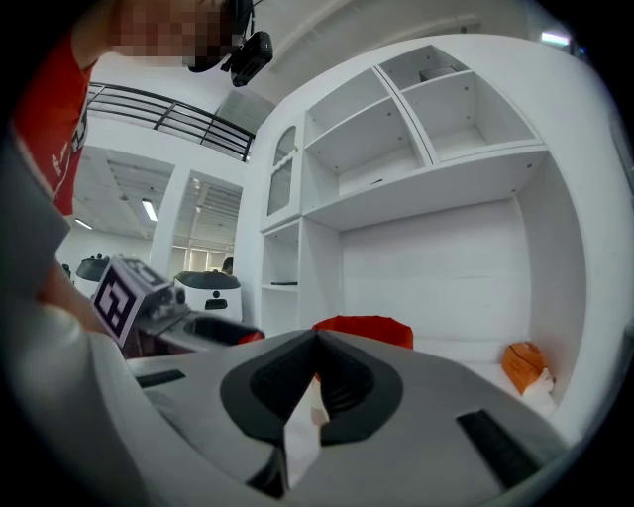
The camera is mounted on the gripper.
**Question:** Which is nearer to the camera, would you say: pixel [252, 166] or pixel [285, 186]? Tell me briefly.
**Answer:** pixel [285, 186]

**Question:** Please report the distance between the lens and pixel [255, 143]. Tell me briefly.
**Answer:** About 2.069m from the camera.

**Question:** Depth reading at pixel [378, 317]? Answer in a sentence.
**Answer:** It's about 0.293m away.

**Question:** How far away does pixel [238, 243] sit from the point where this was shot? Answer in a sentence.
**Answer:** It's roughly 1.684m from the lens.

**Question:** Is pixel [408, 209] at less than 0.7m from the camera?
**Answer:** Yes.

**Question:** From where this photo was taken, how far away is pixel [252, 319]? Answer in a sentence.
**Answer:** I'd estimate 1.179m.

